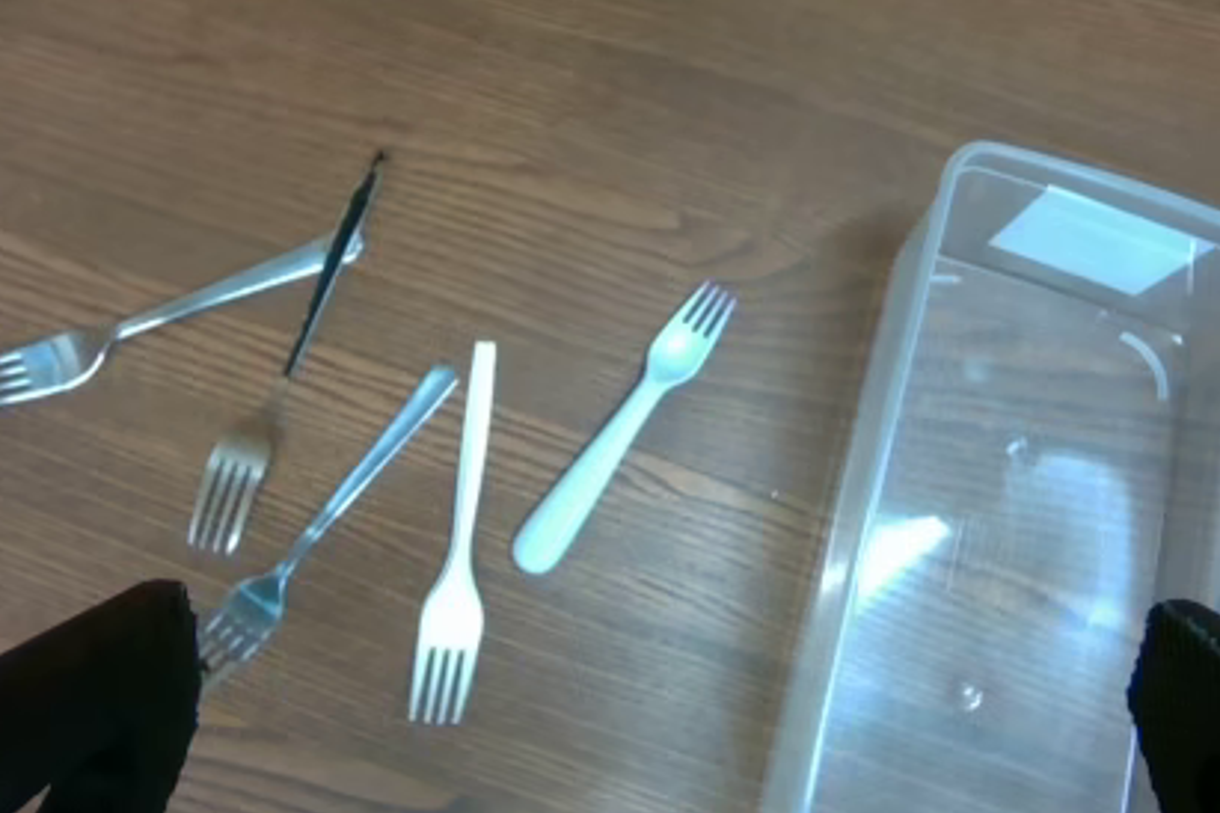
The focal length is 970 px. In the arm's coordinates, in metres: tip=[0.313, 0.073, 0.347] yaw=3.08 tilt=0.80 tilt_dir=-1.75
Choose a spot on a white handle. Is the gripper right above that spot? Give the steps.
White handle: pixel (559, 514)
Where the gripper would land: (564, 625)
Offset right in the picture ≈ -0.004 m
Offset up in the picture ≈ 0.048 m
Picture right, in the arm's axes = (cos(yaw), sin(yaw)) = (cos(3.08), sin(3.08)) = (-0.998, 0.062)
Picture up, in the arm's axes = (-sin(yaw), cos(yaw)) = (-0.062, -0.998)
Move = offset right * picture right + offset up * picture up = -0.004 * (-0.998, 0.062) + 0.048 * (-0.062, -0.998) = (0.001, -0.048) m
New position = tip + move = (0.313, 0.073) + (0.001, -0.048) = (0.314, 0.025) m
Length of the move = sqrt(0.001^2 + (-0.048)^2) = 0.048 m
Lined up (within 0.02 m)? 0.048 >= 0.02, so no
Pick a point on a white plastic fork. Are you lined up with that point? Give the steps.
White plastic fork: pixel (452, 603)
Where the gripper would land: (564, 625)
Offset right in the picture ≈ -0.049 m
Offset up in the picture ≈ 0.008 m
Picture right, in the arm's axes = (cos(yaw), sin(yaw)) = (cos(3.08), sin(3.08)) = (-0.998, 0.062)
Picture up, in the arm's axes = (-sin(yaw), cos(yaw)) = (-0.062, -0.998)
Move = offset right * picture right + offset up * picture up = -0.049 * (-0.998, 0.062) + 0.008 * (-0.062, -0.998) = (0.048, -0.011) m
New position = tip + move = (0.313, 0.073) + (0.048, -0.011) = (0.361, 0.062) m
Length of the move = sqrt(0.048^2 + (-0.011)^2) = 0.049 m
Lined up (within 0.02 m)? 0.049 >= 0.02, so no
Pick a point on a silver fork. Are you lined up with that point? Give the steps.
Silver fork: pixel (37, 372)
Where the gripper would land: (564, 625)
Offset right in the picture ≈ -0.244 m
Offset up in the picture ≈ 0.105 m
Picture right, in the arm's axes = (cos(yaw), sin(yaw)) = (cos(3.08), sin(3.08)) = (-0.998, 0.062)
Picture up, in the arm's axes = (-sin(yaw), cos(yaw)) = (-0.062, -0.998)
Move = offset right * picture right + offset up * picture up = -0.244 * (-0.998, 0.062) + 0.105 * (-0.062, -0.998) = (0.237, -0.120) m
New position = tip + move = (0.313, 0.073) + (0.237, -0.120) = (0.550, -0.047) m
Length of the move = sqrt(0.237^2 + (-0.120)^2) = 0.266 m
Lined up (within 0.02 m)? 0.266 >= 0.02, so no
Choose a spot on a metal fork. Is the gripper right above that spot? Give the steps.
Metal fork: pixel (247, 446)
Where the gripper would land: (564, 625)
Offset right in the picture ≈ -0.146 m
Offset up in the picture ≈ 0.074 m
Picture right, in the arm's axes = (cos(yaw), sin(yaw)) = (cos(3.08), sin(3.08)) = (-0.998, 0.062)
Picture up, in the arm's axes = (-sin(yaw), cos(yaw)) = (-0.062, -0.998)
Move = offset right * picture right + offset up * picture up = -0.146 * (-0.998, 0.062) + 0.074 * (-0.062, -0.998) = (0.141, -0.083) m
New position = tip + move = (0.313, 0.073) + (0.141, -0.083) = (0.454, -0.010) m
Length of the move = sqrt(0.141^2 + (-0.083)^2) = 0.164 m
Lined up (within 0.02 m)? 0.164 >= 0.02, so no
